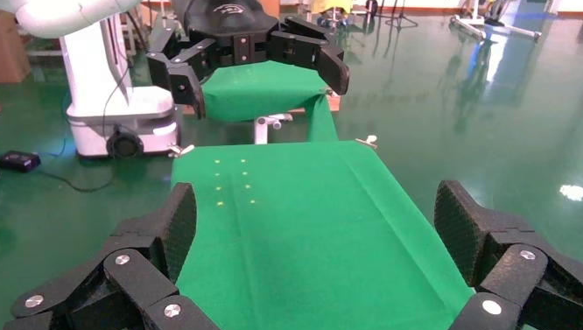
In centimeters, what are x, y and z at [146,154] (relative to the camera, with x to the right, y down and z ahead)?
(-80.6, -5.8, 212.3)

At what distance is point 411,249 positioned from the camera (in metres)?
0.774

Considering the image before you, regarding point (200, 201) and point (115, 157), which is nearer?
point (200, 201)

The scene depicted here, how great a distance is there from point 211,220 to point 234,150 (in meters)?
0.309

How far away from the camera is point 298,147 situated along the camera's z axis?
1119mm

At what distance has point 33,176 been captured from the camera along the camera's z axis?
1935mm

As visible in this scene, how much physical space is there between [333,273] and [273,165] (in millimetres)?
391

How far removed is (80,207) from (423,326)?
5.317 ft

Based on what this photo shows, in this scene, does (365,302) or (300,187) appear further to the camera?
(300,187)

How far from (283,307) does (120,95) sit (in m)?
1.674

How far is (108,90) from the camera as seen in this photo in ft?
6.351

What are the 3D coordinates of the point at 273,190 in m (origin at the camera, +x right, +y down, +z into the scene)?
(-0.044, 0.062, 0.930)

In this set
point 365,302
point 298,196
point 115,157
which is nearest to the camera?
point 365,302

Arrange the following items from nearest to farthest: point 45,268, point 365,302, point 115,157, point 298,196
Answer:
point 365,302 → point 298,196 → point 45,268 → point 115,157

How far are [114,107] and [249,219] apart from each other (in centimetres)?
141.9

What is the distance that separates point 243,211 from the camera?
85.5 cm

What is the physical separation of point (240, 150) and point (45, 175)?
1413 mm

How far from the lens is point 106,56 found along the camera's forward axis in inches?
73.36

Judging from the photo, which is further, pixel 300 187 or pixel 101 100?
pixel 101 100

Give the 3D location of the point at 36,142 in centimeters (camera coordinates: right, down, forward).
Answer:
(-150.8, -13.4, 224.1)

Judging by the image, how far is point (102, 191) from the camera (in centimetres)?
183.1

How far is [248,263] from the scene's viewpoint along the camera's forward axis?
2.379ft

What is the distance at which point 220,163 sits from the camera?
3.349ft
